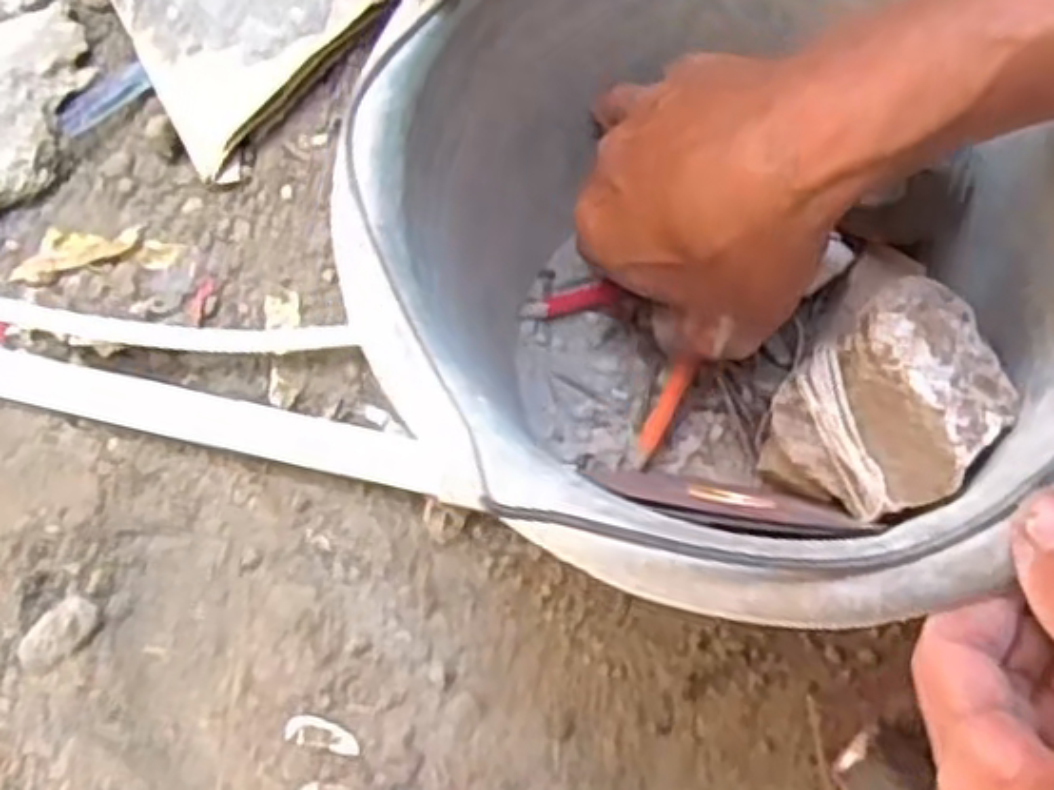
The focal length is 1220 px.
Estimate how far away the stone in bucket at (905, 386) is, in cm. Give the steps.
Endpoints: (917, 262), (781, 485)
True size ≈ 8.8 cm
Size in the image = √((917 − 781)² + (485 − 262)²) = 261 px
Distance = focal length × true size ÷ size in the image = 1220 × 8.8 ÷ 261 = 41.1 cm
